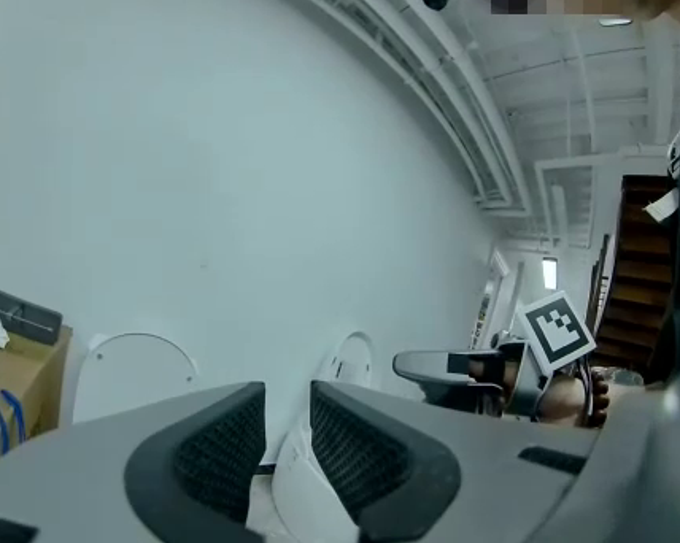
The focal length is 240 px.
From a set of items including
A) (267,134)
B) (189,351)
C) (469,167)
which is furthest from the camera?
(469,167)

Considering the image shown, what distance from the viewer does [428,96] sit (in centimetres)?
146.1

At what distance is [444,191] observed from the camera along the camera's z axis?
6.271ft

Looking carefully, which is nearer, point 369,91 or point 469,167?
point 369,91

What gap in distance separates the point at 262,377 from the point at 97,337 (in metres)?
0.751

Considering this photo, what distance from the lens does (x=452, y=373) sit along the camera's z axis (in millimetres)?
210

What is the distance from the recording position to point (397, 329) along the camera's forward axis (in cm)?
168.6

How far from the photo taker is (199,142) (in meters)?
0.780

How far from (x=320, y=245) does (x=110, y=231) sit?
3.039 ft

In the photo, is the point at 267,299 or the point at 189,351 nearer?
the point at 189,351

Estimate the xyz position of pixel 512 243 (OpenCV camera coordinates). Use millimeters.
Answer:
(2305, -350, 2978)

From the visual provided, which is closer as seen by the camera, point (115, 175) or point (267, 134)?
point (115, 175)

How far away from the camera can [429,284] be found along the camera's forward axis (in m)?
1.885

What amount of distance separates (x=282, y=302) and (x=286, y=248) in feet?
0.842

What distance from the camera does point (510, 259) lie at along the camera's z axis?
3128mm

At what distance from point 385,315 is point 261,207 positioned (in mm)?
1037

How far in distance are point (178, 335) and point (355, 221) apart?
1.047 meters

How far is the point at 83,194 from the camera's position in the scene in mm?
532

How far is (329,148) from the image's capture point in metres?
1.178

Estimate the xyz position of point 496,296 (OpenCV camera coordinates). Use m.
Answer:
(2.237, 0.350, 3.259)

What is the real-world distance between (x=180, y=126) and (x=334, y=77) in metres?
0.915

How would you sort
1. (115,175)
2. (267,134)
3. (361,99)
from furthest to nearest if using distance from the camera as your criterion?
(361,99) > (267,134) > (115,175)

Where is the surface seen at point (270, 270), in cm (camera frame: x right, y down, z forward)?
(-30.8, -0.3, 104.5)
